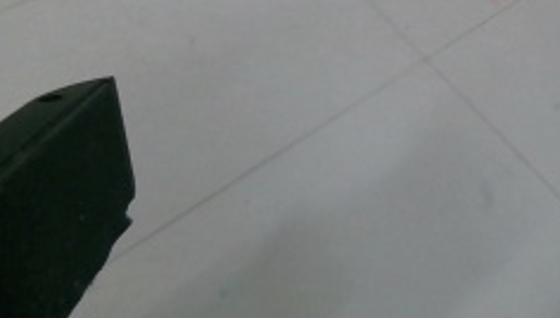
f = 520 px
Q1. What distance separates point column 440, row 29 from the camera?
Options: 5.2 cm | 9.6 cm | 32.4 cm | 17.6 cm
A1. 17.6 cm

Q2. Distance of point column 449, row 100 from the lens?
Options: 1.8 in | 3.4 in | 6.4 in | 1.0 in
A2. 6.4 in

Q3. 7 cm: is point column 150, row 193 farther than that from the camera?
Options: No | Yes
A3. Yes

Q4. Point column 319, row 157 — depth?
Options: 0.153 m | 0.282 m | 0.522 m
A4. 0.153 m

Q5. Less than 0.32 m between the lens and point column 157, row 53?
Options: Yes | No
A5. Yes

